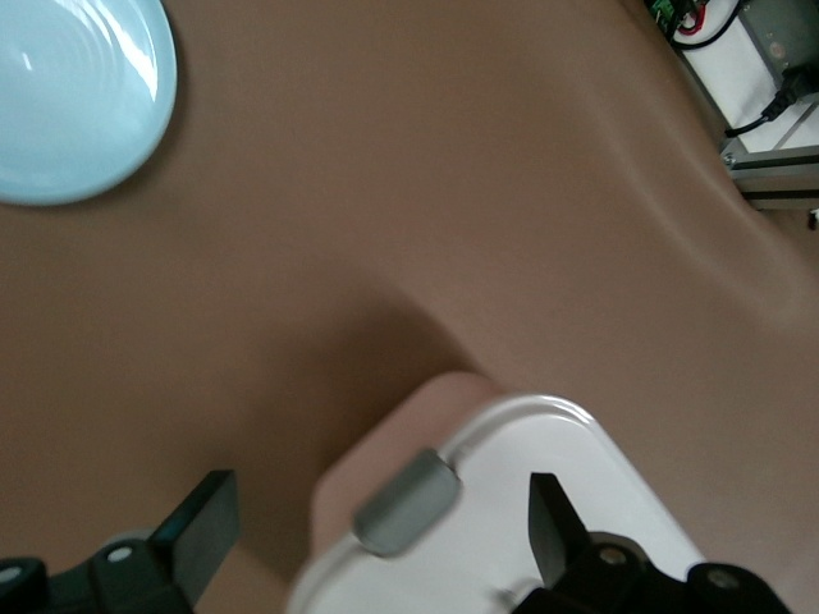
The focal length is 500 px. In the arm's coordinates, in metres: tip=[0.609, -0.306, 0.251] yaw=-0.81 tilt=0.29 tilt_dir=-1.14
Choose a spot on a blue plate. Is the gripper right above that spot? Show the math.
Blue plate: pixel (77, 96)
Spot straight below the gripper: (314, 335)
Error right in the picture ≈ -0.147 m
Error up in the picture ≈ 0.179 m
Picture right, in the arm's axes = (cos(yaw), sin(yaw)) = (cos(-0.81), sin(-0.81)) = (0.689, -0.724)
Picture up, in the arm's axes = (-sin(yaw), cos(yaw)) = (0.724, 0.689)
Move = error right * picture right + error up * picture up = -0.147 * (0.689, -0.724) + 0.179 * (0.724, 0.689) = (0.028, 0.230) m
Target = tip + move = (0.609, -0.306) + (0.028, 0.230) = (0.637, -0.076) m
Length of the move = sqrt(0.028^2 + 0.230^2) = 0.232 m
Lined up (within 0.02 m)? 0.232 >= 0.02, so no
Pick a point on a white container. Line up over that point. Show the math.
White container: pixel (538, 436)
Spot straight below the gripper: (314, 335)
Error right in the picture ≈ 0.118 m
Error up in the picture ≈ -0.040 m
Picture right, in the arm's axes = (cos(yaw), sin(yaw)) = (cos(-0.81), sin(-0.81)) = (0.689, -0.724)
Picture up, in the arm's axes = (-sin(yaw), cos(yaw)) = (0.724, 0.689)
Move = error right * picture right + error up * picture up = 0.118 * (0.689, -0.724) + (-0.040) * (0.724, 0.689) = (0.052, -0.113) m
Target = tip + move = (0.609, -0.306) + (0.052, -0.113) = (0.661, -0.419) m
Length of the move = sqrt(0.052^2 + (-0.113)^2) = 0.124 m
Already lined up (within 0.02 m)? 0.124 >= 0.02, so no
